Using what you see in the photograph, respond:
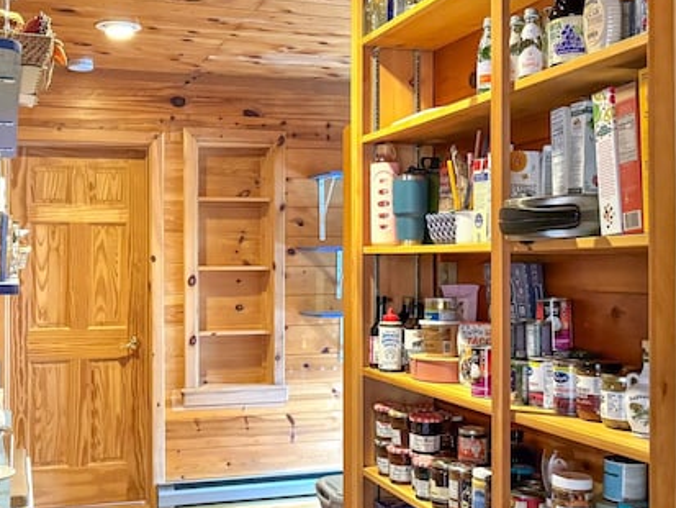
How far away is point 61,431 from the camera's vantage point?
5.14 metres

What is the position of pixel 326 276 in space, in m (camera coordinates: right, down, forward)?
(-0.07, 0.13, 5.50)

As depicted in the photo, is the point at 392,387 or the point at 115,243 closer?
the point at 392,387

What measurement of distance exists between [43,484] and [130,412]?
1.96 ft

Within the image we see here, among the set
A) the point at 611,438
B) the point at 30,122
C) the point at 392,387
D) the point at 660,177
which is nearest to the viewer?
the point at 660,177

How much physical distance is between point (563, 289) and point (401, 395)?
733 millimetres

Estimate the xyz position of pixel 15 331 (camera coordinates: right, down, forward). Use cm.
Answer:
(-176, 42, 504)

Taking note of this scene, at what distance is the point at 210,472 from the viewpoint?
5174 mm

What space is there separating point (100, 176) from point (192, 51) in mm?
973

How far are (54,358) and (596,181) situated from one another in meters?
4.07

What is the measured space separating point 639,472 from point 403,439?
0.90 m

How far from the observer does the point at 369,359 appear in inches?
102

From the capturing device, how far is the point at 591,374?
67.7 inches

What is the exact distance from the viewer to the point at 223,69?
203 inches

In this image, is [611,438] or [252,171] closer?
[611,438]

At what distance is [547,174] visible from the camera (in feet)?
6.16

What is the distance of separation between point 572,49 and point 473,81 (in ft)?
2.40

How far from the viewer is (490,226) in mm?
1970

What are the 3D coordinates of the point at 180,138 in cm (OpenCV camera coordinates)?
(-88, -65, 522)

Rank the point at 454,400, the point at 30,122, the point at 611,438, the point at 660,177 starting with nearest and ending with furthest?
the point at 660,177
the point at 611,438
the point at 454,400
the point at 30,122

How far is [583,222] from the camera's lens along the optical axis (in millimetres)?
1637

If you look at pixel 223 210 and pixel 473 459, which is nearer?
pixel 473 459

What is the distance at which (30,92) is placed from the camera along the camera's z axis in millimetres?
2140
